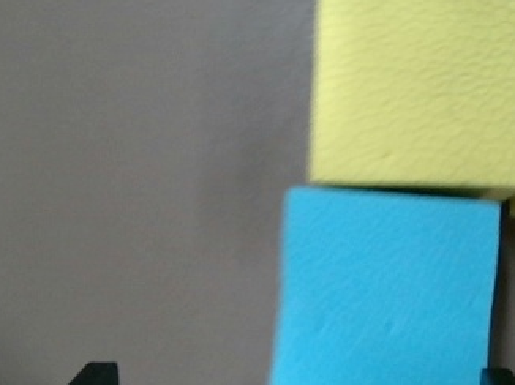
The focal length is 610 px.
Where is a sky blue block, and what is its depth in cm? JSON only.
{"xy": [389, 273], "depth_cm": 16.4}
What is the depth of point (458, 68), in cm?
17.0
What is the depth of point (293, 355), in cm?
16.5
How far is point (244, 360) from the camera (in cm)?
22.9
